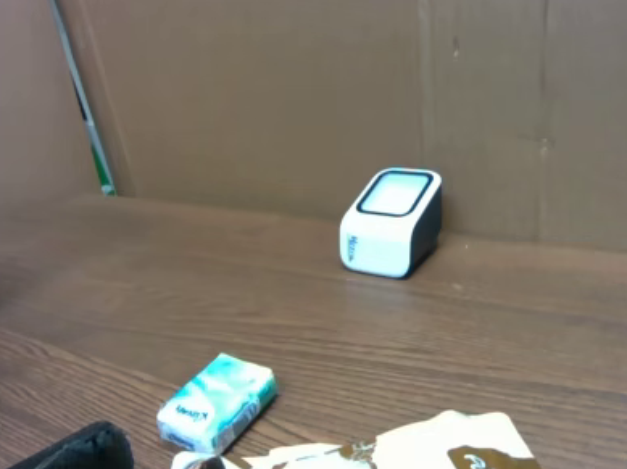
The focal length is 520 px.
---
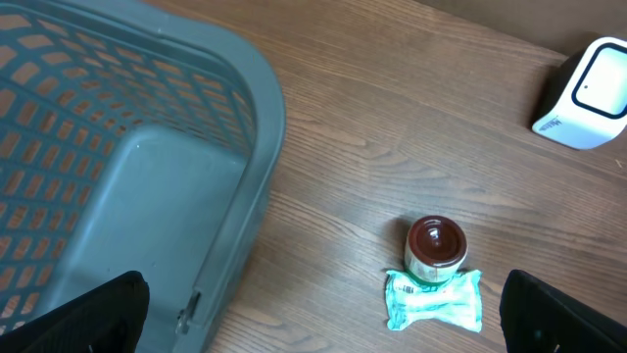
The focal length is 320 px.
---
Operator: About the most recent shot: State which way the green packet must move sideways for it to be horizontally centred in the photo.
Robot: Left.
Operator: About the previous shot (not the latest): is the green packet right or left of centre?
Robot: Left.
